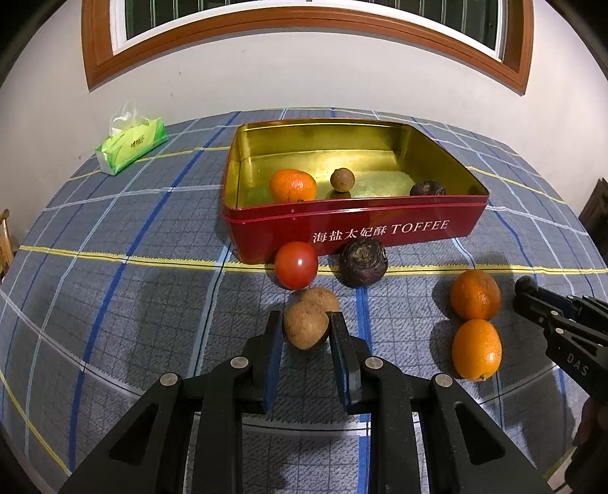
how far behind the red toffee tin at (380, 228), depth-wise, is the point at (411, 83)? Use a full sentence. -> From the camera, the point at (411, 83) is more distant than the red toffee tin at (380, 228) by 0.323 meters.
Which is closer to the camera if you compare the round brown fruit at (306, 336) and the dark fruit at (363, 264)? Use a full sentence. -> Of the two, the round brown fruit at (306, 336) and the dark fruit at (363, 264), the one nearest the camera is the round brown fruit.
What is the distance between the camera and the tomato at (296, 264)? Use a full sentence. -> From the lens, the tomato at (296, 264) is about 0.144 meters away.
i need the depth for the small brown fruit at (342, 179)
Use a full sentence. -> The z-distance from the camera to the small brown fruit at (342, 179) is 0.218 meters.
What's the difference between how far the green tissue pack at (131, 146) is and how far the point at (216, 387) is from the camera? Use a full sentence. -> From the camera, the green tissue pack at (131, 146) is more distant than the point at (216, 387) by 0.234 meters.
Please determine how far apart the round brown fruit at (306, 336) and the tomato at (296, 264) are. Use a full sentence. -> In the real scene, the round brown fruit at (306, 336) and the tomato at (296, 264) are separated by 0.050 meters, point to point.
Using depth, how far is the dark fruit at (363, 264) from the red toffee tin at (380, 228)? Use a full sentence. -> From the dark fruit at (363, 264) to the red toffee tin at (380, 228) it is 0.035 meters.
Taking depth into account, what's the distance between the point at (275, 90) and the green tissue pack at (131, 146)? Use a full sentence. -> The estimated distance from the green tissue pack at (131, 146) to the point at (275, 90) is 0.413 meters.
